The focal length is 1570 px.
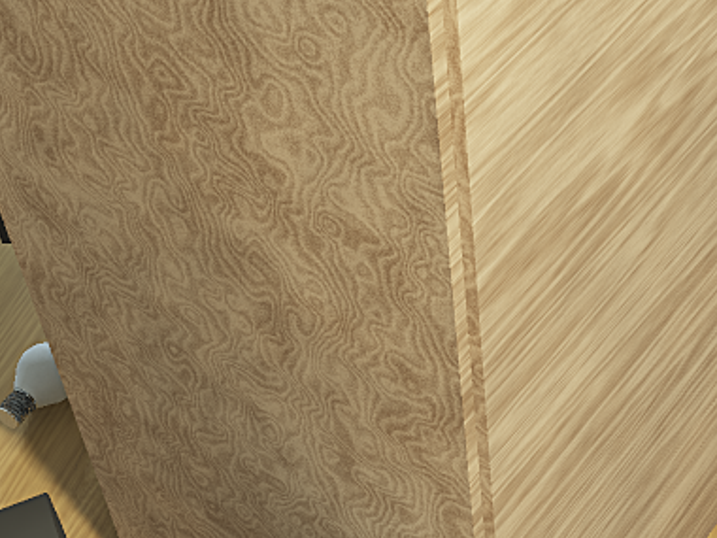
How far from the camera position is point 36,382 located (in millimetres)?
653

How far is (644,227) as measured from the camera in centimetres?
41.3

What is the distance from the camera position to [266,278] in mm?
393

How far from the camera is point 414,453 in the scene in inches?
15.81

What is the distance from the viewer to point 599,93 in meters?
0.358

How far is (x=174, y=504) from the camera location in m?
0.528

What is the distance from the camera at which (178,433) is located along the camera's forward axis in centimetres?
48.8

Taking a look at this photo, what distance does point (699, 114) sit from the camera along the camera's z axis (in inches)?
16.26
